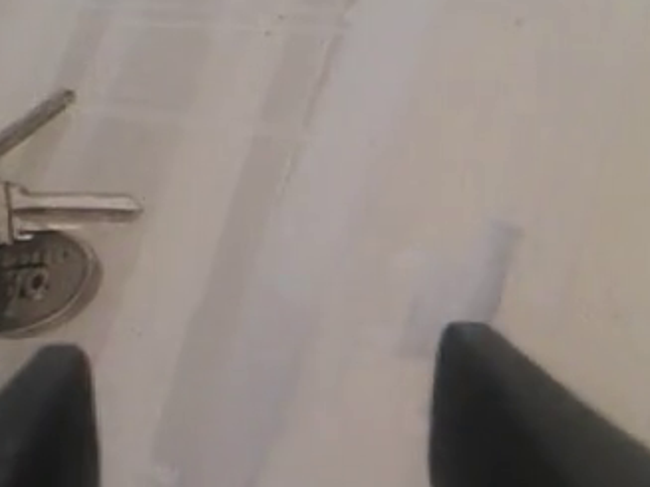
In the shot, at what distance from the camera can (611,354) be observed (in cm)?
29.4

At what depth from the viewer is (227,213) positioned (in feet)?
1.01

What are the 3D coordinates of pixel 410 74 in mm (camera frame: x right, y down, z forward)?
(33, -66, 384)

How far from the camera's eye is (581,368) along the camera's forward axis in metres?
0.30

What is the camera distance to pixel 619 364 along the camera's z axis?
0.29m

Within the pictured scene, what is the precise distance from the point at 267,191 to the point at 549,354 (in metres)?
0.10

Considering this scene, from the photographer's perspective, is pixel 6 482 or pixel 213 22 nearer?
pixel 6 482

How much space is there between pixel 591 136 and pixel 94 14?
167 millimetres

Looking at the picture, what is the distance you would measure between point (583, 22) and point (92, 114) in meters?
0.18

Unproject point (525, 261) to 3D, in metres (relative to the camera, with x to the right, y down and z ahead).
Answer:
(0.065, 0.006, 0.325)

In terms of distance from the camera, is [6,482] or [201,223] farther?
[201,223]

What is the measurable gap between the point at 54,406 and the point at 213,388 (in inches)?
7.92

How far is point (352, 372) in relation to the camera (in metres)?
0.35

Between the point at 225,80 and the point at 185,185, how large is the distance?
0.04 m

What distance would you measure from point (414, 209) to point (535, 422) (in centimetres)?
26.3

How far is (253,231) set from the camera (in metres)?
0.32

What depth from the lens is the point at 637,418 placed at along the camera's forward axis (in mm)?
282

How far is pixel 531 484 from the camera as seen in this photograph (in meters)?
0.09

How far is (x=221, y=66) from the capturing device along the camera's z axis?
305mm

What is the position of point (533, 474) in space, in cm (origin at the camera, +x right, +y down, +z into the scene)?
(1.9, 2.1, 9.2)
